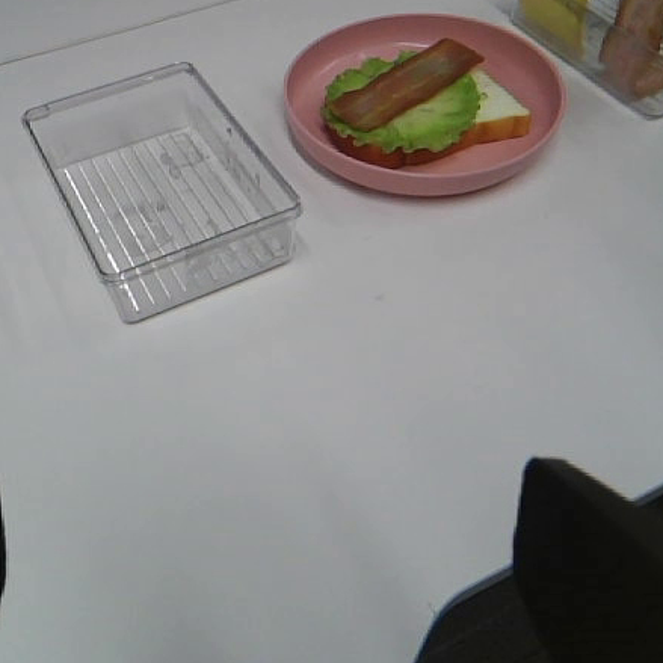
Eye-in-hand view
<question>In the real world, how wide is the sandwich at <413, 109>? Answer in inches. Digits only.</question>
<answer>5.5</answer>
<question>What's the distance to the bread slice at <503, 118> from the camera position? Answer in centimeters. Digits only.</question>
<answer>54.6</answer>
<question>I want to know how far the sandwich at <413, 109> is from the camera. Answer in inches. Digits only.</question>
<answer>21.6</answer>
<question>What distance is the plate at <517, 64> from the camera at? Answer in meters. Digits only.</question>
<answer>0.593</answer>
